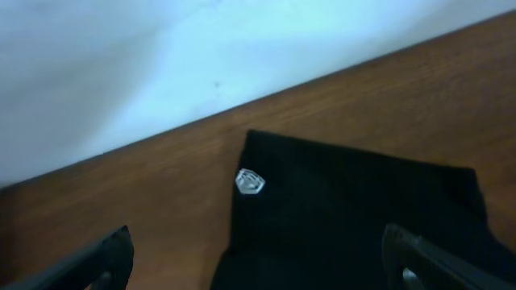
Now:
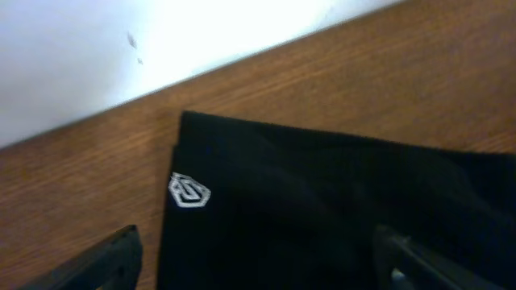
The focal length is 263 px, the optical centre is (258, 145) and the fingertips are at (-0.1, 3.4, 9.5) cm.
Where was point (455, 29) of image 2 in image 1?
[445, 73]
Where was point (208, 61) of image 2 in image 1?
[260, 93]
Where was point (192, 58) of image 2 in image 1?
[250, 91]
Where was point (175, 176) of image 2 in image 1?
[242, 170]
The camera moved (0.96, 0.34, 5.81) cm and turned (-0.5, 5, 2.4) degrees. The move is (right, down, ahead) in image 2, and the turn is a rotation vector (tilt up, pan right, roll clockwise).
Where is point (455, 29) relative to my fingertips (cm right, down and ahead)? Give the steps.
Same point in image 1: (445, 73)
Lens distortion: small
Corrected for the turn = (445, 73) rotated by (0.5, -5, -2.4) degrees = (410, 68)
Disparity in x = 410 - 455 = -45 px
Pixels from centre = 410 - 258 = 152 px
Depth = (focal length * move right - pixels from centre * move ahead) / disparity = (263 * 0.96 - 152 * 5.81) / (-45) = (252.48 - 883.12) / (-45) = -630.64 / (-45) = 14.0 cm
Right of the camera: about 10.6 cm
Down from the camera: about -6.3 cm
From the fingertips = (right, down, depth) - fingertips = (10.6, -6.3, 14.0) - (-0.1, 3.4, 9.5) = (10.7, -9.7, 4.5) cm
Is that point where the fingertips would close? no
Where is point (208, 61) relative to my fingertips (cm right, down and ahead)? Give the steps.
Same point in image 1: (260, 93)
Lens distortion: small
Corrected for the turn = (260, 93) rotated by (0.5, -5, -2.4) degrees = (235, 91)
Disparity in y = 91 - 61 = 30 px
Pixels from centre = 91 - 145 = -54 px
Depth = (focal length * move down - pixels from centre * move ahead) / disparity = (263 * 0.34 - (-54) * 5.81) / 30 = (89.42 - (-313.74)) / 30 = 403.16 / 30 = 13.4 cm
Right of the camera = (x - centre x) * depth / focal length = (208 - 258) * 13.4 / 263 = -2.5 cm
Down from the camera = (y - centre y) * depth / focal length = (61 - 145) * 13.4 / 263 = -4.3 cm
From the fingertips = (right, down, depth) - fingertips = (-2.5, -4.3, 13.4) - (-0.1, 3.4, 9.5) = (-2.4, -7.7, 3.9) cm
Is that point where the fingertips would close? no
